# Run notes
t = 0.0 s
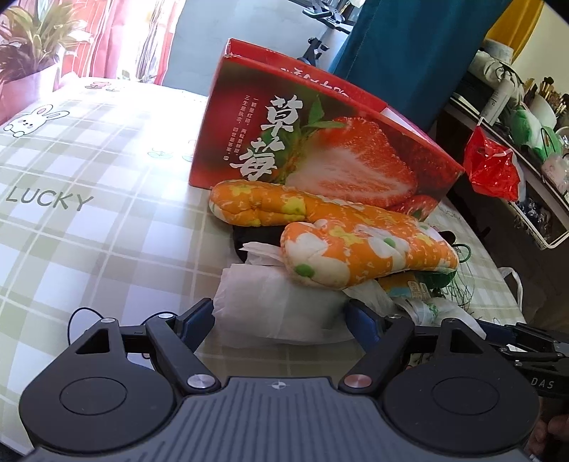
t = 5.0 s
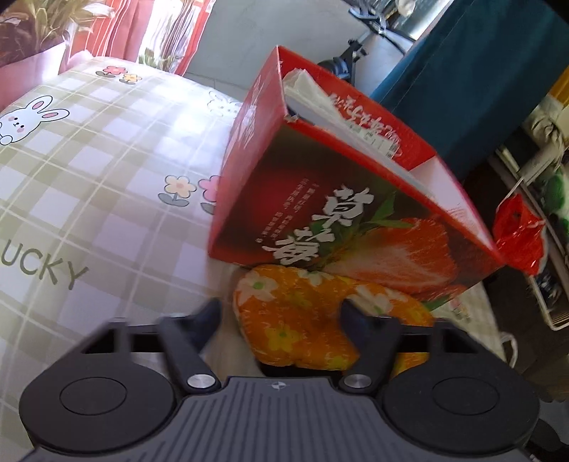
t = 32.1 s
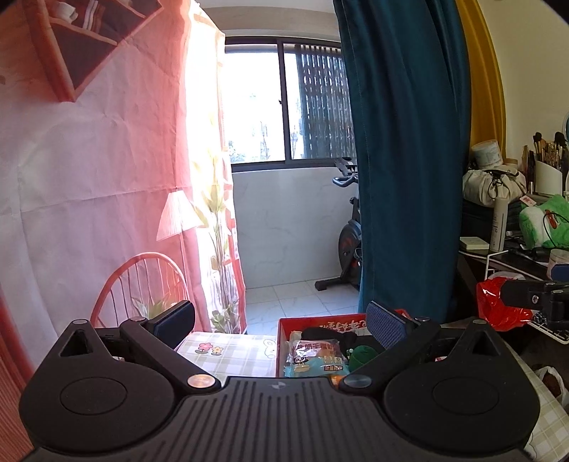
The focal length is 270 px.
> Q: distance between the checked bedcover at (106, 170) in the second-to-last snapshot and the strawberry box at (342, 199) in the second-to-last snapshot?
approx. 199 mm
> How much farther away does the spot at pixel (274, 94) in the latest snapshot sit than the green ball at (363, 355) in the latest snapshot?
approx. 1653 mm
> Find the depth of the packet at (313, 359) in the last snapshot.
approx. 465 mm
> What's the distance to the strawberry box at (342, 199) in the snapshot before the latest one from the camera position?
approx. 156 mm
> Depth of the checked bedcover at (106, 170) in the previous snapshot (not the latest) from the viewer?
approx. 195 mm
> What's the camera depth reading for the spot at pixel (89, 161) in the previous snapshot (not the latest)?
approx. 190 mm
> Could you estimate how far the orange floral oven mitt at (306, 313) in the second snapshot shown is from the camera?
approx. 168 mm
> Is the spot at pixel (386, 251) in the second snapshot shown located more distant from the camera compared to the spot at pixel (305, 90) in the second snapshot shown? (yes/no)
no
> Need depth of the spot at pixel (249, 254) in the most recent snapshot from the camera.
approx. 2260 mm
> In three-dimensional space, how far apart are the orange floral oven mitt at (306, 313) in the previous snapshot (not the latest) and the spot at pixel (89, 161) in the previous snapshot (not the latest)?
approx. 227 mm
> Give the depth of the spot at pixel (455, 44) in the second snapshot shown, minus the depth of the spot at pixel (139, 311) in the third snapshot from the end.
154 mm
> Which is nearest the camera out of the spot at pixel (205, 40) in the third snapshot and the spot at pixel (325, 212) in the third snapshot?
the spot at pixel (205, 40) in the third snapshot
